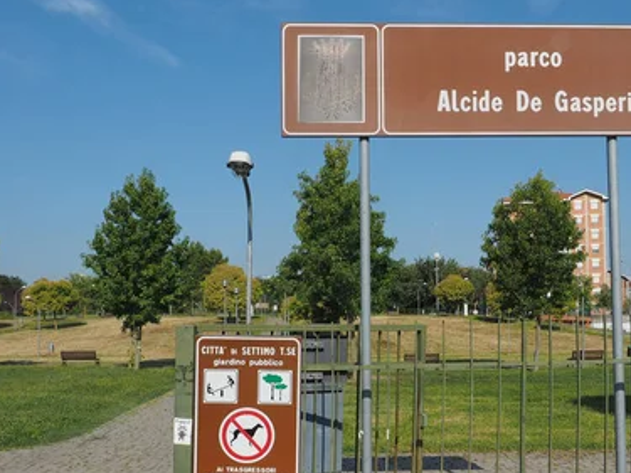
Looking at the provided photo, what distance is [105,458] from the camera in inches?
524

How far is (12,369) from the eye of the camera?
39111 millimetres

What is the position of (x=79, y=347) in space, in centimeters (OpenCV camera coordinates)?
(-1605, 755, 6125)

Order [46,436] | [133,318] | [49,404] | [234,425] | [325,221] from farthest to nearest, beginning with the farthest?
[133,318]
[325,221]
[49,404]
[46,436]
[234,425]

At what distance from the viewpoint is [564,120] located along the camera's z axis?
566cm

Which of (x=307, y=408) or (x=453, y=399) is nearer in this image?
(x=307, y=408)

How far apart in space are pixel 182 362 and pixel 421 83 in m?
2.38

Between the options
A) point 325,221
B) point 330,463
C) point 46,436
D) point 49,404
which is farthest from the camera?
point 325,221

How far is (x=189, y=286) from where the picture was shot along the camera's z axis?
4162 cm

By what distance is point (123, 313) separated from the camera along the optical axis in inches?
1542

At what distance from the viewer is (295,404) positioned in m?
5.58

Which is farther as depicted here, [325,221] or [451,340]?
[451,340]

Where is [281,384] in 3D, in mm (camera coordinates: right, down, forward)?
(-208, 938, 5582)

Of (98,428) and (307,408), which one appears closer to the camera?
(307,408)

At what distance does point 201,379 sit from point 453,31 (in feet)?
9.29

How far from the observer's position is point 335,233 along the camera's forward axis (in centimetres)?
3099

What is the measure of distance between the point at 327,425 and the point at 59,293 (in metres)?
76.7

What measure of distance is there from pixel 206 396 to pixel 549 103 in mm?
2953

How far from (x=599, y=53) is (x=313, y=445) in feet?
12.1

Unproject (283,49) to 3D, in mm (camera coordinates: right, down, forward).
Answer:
(-211, -1238, 5686)

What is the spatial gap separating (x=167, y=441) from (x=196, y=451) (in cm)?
1012

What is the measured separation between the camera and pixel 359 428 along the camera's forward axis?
632 centimetres

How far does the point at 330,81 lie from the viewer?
571cm
